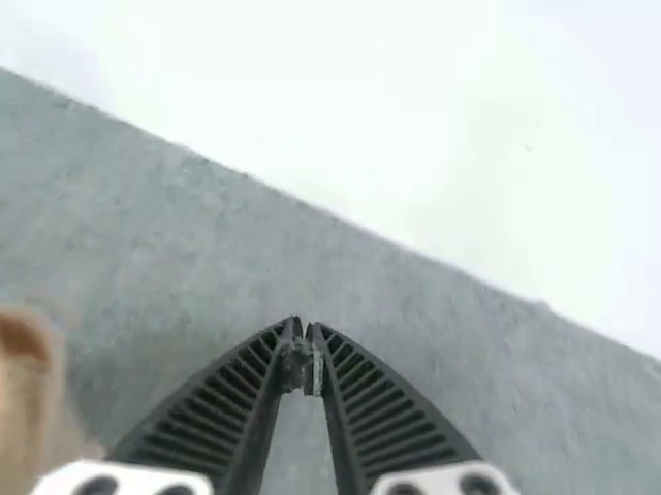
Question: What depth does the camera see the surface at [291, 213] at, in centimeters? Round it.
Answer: 37

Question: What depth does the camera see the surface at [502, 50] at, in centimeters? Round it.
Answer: 28

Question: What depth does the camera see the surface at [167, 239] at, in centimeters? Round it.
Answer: 33

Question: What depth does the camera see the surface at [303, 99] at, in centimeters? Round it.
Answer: 34

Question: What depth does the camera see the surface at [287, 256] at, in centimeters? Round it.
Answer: 35

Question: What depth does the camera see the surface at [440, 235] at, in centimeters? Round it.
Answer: 41

